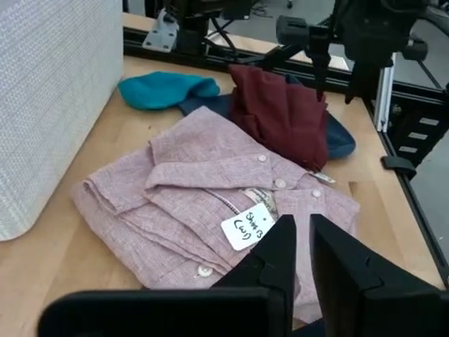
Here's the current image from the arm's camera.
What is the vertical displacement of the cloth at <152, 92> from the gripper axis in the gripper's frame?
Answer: 1 cm up
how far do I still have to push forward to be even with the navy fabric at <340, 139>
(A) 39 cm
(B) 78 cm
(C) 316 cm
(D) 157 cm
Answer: A
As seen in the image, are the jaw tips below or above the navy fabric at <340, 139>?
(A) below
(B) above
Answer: A
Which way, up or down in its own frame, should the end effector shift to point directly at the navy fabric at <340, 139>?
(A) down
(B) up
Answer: A
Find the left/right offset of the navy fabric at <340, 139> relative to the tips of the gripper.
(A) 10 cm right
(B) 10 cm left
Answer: A
